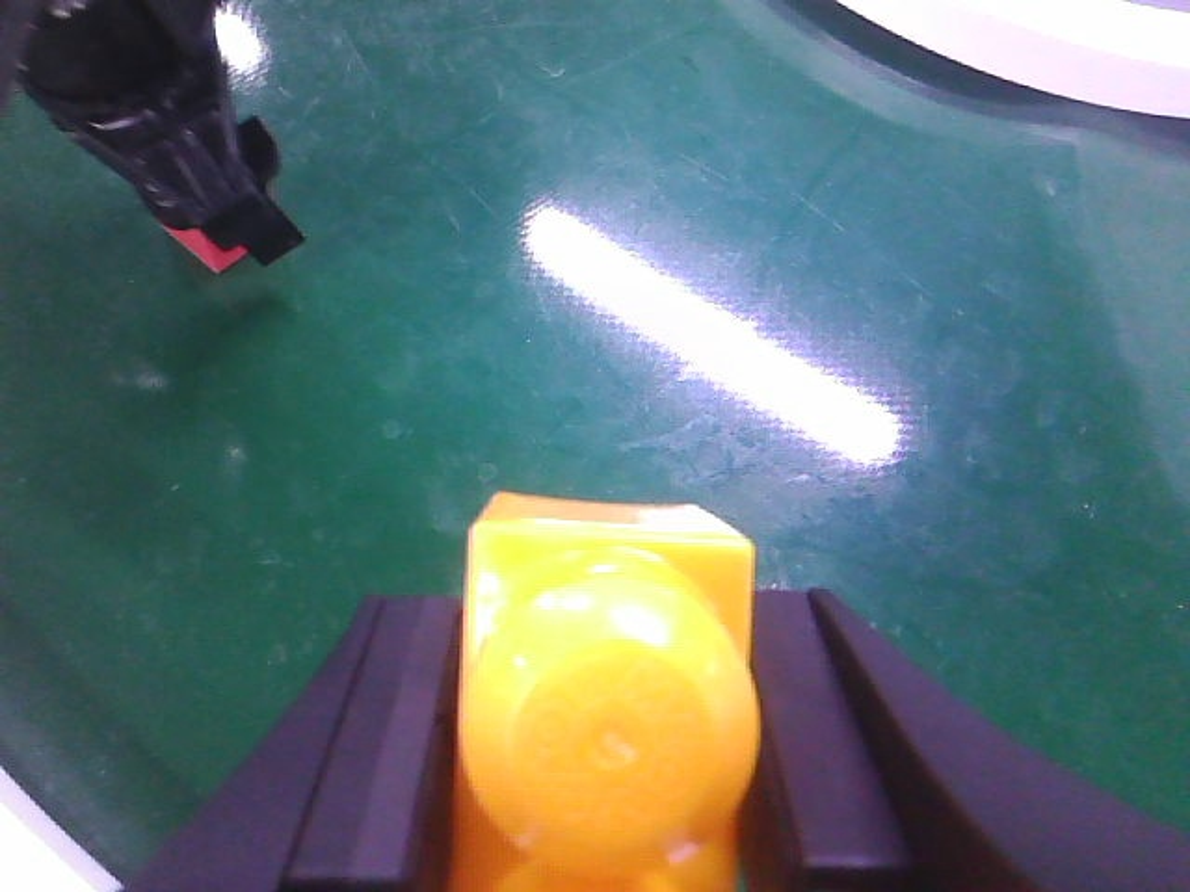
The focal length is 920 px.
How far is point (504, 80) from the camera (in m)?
0.452
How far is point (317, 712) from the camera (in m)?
0.088
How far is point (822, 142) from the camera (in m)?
0.456
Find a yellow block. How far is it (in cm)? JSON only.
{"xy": [608, 720], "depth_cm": 8.1}
